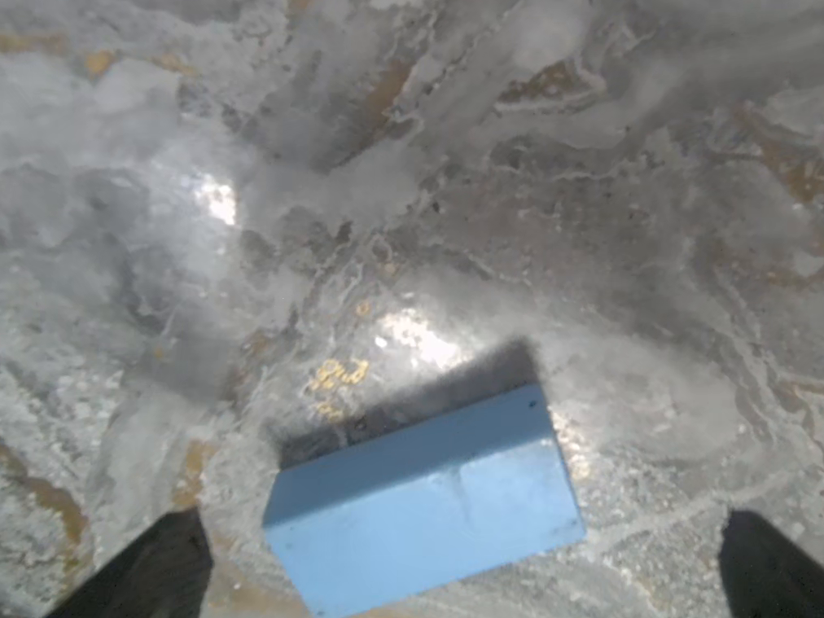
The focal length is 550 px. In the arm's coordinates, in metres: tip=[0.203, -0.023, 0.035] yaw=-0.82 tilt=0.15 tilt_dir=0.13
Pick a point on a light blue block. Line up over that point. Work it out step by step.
Light blue block: at (439, 501)
Going straight down, the gripper lands at: (457, 490)
Error right in the image ~ -0.004 m
Error up in the image ~ -0.003 m
Image right, in the arm's axes = (cos(yaw), sin(yaw)) = (cos(-0.82), sin(-0.82)) = (0.682, -0.731)
Image up, in the arm's axes = (-sin(yaw), cos(yaw)) = (0.731, 0.682)
Move = error right * image right + error up * image up = -0.004 * (0.682, -0.731) + (-0.003) * (0.731, 0.682) = (-0.005, 0.001) m
Goal = tip + move = (0.203, -0.023) + (-0.005, 0.001) = (0.198, -0.022) m
Distance to move = sqrt((-0.005)**2 + 0.001**2) = 0.005 m
Lined up before the move (within 0.02 m)? 0.005 < 0.02, so yes
